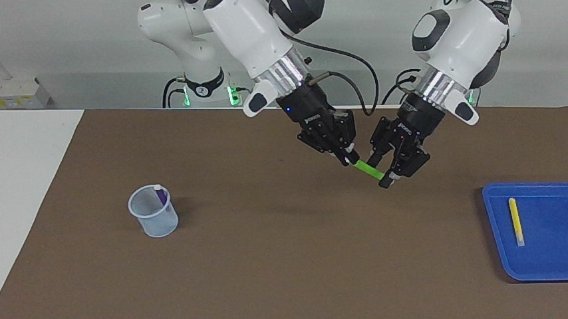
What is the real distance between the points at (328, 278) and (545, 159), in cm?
69.9
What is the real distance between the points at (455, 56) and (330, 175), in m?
0.52
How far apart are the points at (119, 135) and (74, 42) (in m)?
0.88
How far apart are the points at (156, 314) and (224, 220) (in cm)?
25.6
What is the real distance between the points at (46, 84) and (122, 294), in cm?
149.4
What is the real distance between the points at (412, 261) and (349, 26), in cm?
116.9
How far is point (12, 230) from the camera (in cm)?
97.9
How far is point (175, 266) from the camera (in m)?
0.93
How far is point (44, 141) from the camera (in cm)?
114.1
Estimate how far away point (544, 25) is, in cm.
176.8
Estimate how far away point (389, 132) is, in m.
0.76
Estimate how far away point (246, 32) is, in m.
0.60
